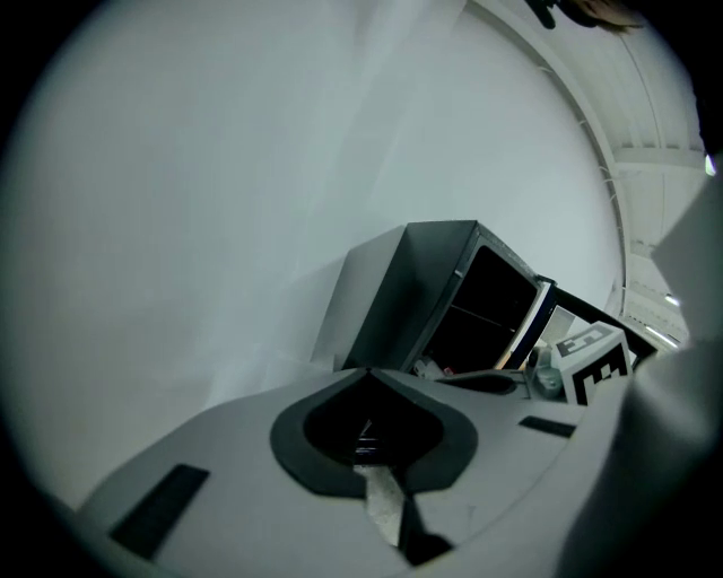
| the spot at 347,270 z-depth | 64.9 centimeters |
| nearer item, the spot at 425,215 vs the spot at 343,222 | the spot at 343,222 |
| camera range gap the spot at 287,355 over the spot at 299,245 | 12.3 centimeters |
